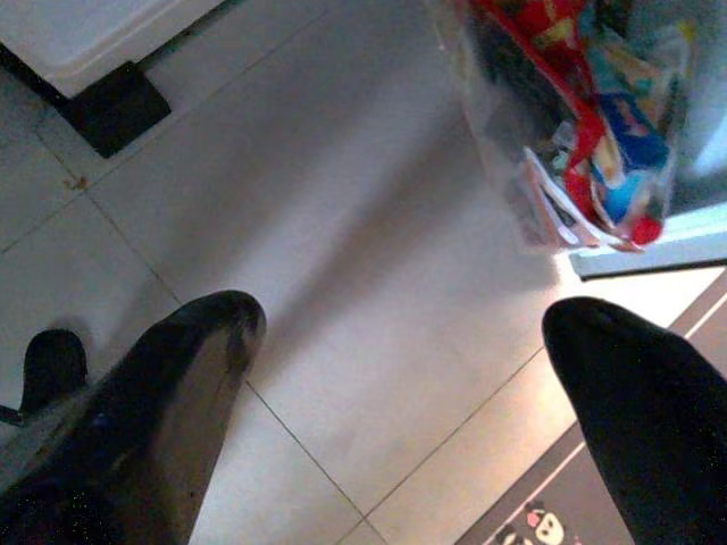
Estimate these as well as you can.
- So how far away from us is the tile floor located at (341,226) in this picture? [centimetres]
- Roughly 64.8 cm.
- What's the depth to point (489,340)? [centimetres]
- Somewhere near 66.2 cm.
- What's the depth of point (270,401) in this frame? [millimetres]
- It's 638 mm away.
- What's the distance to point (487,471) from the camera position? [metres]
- That's 0.654 m.
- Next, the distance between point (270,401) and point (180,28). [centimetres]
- Straight line: 52.6 cm.
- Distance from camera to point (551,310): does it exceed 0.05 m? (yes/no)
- Yes
